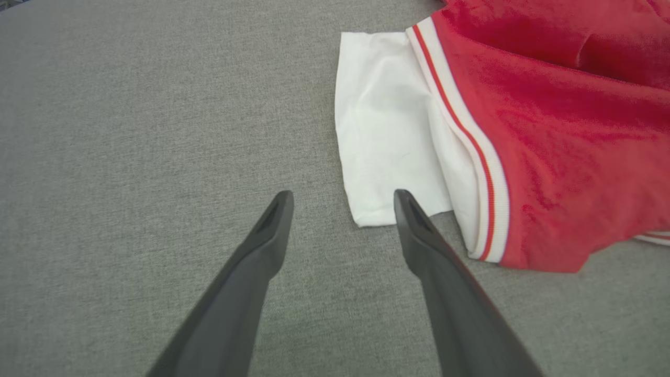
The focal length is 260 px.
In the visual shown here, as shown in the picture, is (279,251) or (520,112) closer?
(279,251)

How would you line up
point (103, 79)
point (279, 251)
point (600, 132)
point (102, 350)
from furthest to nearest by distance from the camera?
point (103, 79), point (600, 132), point (102, 350), point (279, 251)

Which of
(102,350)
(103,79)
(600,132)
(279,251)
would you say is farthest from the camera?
(103,79)

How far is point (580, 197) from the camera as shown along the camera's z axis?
5.27 inches

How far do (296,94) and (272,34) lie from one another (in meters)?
0.06

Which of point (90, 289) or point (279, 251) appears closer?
point (279, 251)

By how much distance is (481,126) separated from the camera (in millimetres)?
153

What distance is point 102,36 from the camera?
0.670ft

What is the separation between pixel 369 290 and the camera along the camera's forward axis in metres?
0.14

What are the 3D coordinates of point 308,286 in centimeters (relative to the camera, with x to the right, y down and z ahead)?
(-1.4, 5.7, 13.6)

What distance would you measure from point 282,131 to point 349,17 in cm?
11.2

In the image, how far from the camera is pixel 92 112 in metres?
0.17

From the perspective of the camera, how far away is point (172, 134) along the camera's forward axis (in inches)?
6.53

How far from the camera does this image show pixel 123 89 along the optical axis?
18.1cm

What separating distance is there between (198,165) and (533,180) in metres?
0.20

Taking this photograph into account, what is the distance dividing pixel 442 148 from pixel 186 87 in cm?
17.7

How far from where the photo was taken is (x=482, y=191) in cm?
13.6

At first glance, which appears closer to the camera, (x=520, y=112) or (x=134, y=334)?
(x=134, y=334)

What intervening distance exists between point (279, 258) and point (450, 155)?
0.367ft

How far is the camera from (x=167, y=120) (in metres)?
0.17

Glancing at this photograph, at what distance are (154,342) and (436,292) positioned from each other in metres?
0.15

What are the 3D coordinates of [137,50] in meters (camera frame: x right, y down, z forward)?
(-0.154, -0.102, 0.194)

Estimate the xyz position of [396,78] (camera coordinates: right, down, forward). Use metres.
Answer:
(0.043, -0.069, 0.173)
